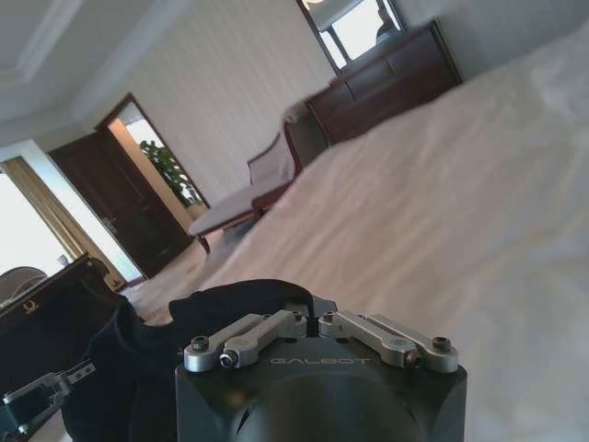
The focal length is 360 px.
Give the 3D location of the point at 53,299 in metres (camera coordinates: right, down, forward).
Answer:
(-1.874, 0.601, 2.850)

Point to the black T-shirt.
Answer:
(139,360)

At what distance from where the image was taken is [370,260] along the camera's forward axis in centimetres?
58.5

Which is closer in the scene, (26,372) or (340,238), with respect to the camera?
(340,238)

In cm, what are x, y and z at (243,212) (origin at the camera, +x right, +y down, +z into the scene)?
(-46.5, -12.2, 365.9)

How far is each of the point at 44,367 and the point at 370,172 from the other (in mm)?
2890

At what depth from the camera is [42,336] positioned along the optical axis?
2.718 meters

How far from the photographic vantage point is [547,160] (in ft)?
1.790

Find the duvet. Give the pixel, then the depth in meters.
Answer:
(460,203), 0.574 meters

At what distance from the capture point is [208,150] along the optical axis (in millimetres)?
4366

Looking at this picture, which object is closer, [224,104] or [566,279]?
[566,279]

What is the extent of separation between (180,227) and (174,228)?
13.2 cm

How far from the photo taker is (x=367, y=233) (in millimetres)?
676

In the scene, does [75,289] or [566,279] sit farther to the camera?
[75,289]

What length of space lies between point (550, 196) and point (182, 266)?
4225mm

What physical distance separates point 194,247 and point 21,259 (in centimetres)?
208.3

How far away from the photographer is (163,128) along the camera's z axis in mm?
4461

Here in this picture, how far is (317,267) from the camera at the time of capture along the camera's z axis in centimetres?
67.2

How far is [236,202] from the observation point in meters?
3.931
